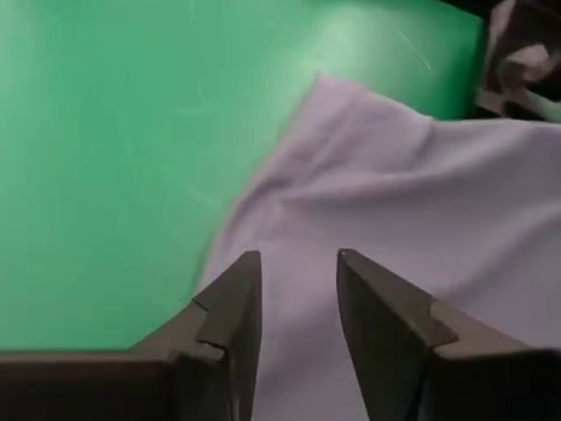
How far from the camera would you say the point at (x=200, y=232) is? around 16.0 centimetres
Work out how far the point at (x=70, y=180) is from the camera's viewpoint. around 15.3 centimetres
Taking depth into account, what's the distance between the point at (x=233, y=154) and the point at (x=200, y=232)? around 4.1 centimetres
Find the distance between the point at (x=308, y=146) and the point at (x=387, y=73). around 8.0 centimetres
Depth reading at the point at (x=209, y=97)? around 18.7 centimetres
